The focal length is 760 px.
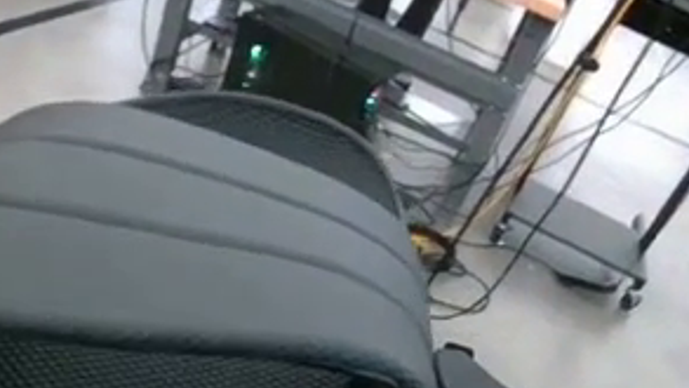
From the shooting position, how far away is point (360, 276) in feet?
0.338

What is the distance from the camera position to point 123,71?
9.502 ft

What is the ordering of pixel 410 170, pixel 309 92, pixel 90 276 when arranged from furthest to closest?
pixel 410 170 > pixel 309 92 > pixel 90 276

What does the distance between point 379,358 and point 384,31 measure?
2463 millimetres

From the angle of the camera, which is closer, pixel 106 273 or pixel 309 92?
pixel 106 273

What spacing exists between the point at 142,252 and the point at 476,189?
2.758m

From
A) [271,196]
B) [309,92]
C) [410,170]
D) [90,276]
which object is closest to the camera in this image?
[90,276]

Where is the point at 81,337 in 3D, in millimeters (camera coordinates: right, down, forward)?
(-29, 16, 81)

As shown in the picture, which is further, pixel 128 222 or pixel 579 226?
pixel 579 226

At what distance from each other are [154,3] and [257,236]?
369.4 cm

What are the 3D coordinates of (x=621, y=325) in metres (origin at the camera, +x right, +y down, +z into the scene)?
(0.969, 0.463, 2.621)

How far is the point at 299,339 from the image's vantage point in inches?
3.41

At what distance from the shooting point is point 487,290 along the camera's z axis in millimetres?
2504

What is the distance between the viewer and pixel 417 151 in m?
2.816

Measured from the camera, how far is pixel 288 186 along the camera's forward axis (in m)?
0.119

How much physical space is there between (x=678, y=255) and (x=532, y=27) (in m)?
1.472

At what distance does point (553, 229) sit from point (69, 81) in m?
1.800

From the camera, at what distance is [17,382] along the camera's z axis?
124mm

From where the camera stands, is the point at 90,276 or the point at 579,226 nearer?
the point at 90,276

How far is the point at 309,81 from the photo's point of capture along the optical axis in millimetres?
2438

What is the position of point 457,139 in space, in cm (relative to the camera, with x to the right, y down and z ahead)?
(40.2, -18.7, 273.7)

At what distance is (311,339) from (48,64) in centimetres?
286.8

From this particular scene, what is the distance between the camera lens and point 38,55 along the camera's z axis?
2760 mm
